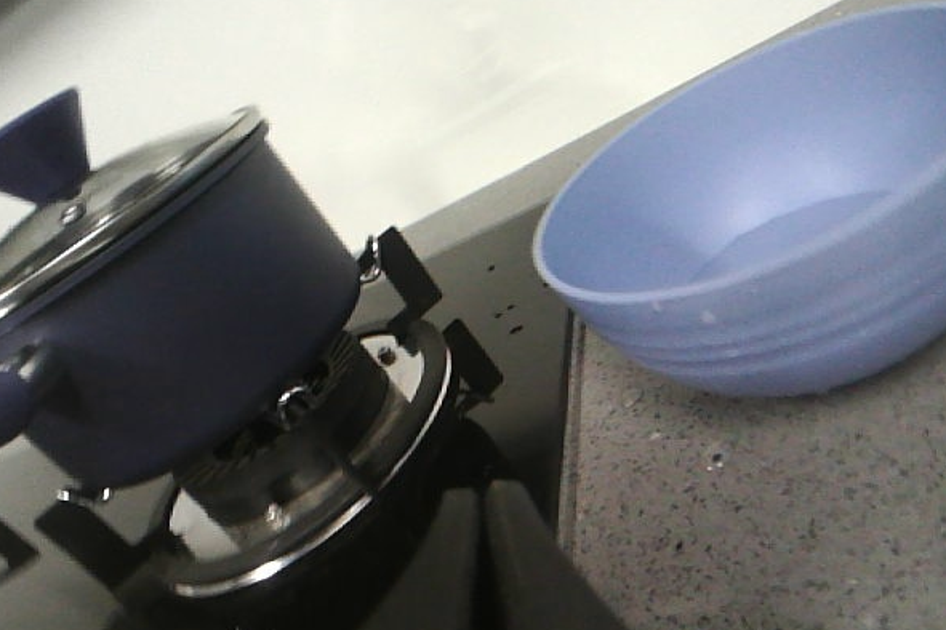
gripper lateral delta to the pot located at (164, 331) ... 12 centimeters to the left
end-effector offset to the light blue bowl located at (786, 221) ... 12 centimeters to the right; 0 centimeters up; 20 centimeters forward
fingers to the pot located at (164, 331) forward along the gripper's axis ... 17 centimeters
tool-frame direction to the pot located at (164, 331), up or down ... down
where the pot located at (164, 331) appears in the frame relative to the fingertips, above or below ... above
